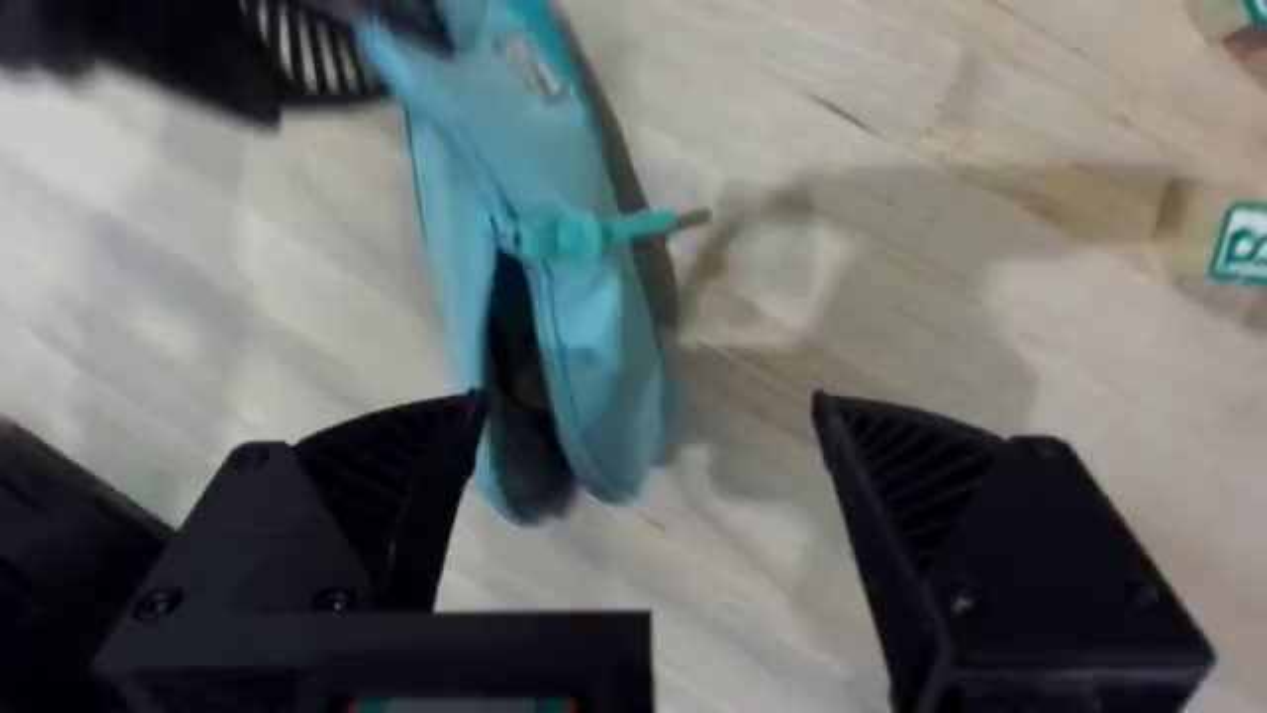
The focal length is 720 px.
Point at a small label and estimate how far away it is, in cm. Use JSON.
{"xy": [1238, 266], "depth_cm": 26.5}
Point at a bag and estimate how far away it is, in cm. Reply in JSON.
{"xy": [529, 234], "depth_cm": 26.0}
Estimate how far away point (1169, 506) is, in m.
0.310
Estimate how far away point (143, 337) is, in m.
0.415
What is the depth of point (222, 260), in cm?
39.4
